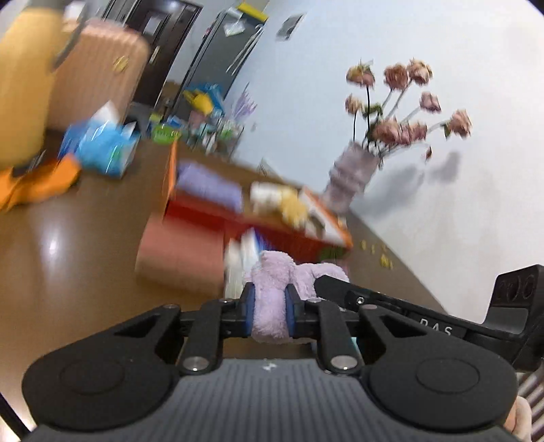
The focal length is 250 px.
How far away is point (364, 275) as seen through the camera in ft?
1.742

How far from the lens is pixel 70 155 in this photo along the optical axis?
31.3 centimetres

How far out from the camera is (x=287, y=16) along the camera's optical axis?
6.297 ft

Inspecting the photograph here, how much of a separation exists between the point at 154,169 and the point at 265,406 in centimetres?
50.1

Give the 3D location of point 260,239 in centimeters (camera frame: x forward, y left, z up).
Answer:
(34.1, 1.5, -1.7)

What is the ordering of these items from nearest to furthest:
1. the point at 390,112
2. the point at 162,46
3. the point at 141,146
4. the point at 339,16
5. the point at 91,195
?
the point at 91,195, the point at 141,146, the point at 390,112, the point at 339,16, the point at 162,46

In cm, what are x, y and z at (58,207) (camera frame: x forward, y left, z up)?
(24.4, 27.8, 2.6)

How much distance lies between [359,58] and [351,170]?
846 mm

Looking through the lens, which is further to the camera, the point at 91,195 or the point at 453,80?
the point at 453,80

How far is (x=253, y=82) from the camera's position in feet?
7.196

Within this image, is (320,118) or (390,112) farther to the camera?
(320,118)

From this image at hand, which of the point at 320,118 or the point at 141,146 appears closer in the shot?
the point at 141,146

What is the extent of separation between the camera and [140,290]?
0.232 meters

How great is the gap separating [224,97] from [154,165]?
8.873ft

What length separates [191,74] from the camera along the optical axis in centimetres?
246.4

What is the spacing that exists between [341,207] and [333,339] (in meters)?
0.773

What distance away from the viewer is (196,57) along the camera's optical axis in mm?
2379

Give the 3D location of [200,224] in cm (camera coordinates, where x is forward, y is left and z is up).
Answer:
(31.8, 9.1, 0.3)

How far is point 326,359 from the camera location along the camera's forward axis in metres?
0.061

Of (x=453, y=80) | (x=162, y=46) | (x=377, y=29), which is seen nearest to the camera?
(x=453, y=80)

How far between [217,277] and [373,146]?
0.650m

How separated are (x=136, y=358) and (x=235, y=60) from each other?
10.555 ft

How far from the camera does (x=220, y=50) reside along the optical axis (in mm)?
2393
